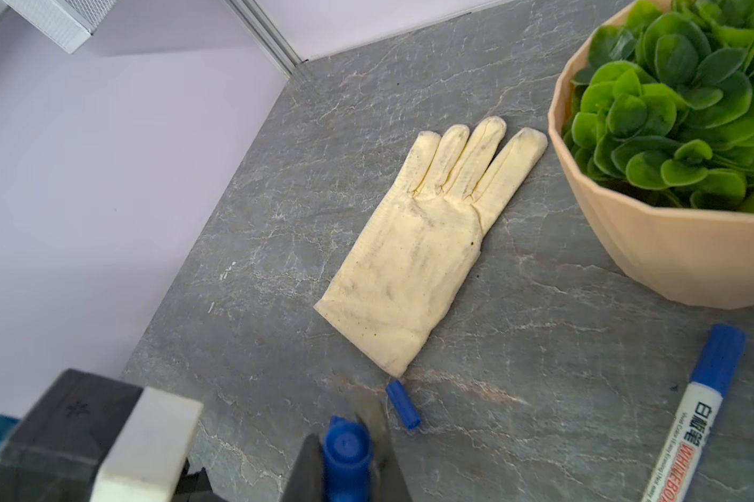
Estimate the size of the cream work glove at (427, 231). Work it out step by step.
True span ≈ 24.5 cm
Opposite edges: (357, 347), (497, 117)
Span in the image = √((497 − 357)² + (347 − 117)²) = 269 px
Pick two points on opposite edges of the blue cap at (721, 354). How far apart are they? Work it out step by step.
True span ≈ 3.3 cm
Opposite edges: (708, 386), (733, 327)
Span in the image = √((733 − 708)² + (386 − 327)²) = 64 px
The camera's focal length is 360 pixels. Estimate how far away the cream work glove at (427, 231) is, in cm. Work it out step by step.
Depth = focal length × true span / span in the image = 360 × 24.5 / 269 = 32.8 cm
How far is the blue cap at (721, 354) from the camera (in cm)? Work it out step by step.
Depth = focal length × true span / span in the image = 360 × 3.3 / 64 = 18.6 cm
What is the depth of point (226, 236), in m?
0.601
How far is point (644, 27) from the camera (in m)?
0.176
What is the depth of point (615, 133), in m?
0.171
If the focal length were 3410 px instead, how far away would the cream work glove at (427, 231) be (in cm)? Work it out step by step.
Depth = focal length × true span / span in the image = 3410 × 24.5 / 269 = 310.6 cm
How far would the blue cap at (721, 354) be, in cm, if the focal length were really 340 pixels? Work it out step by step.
Depth = focal length × true span / span in the image = 340 × 3.3 / 64 = 17.5 cm
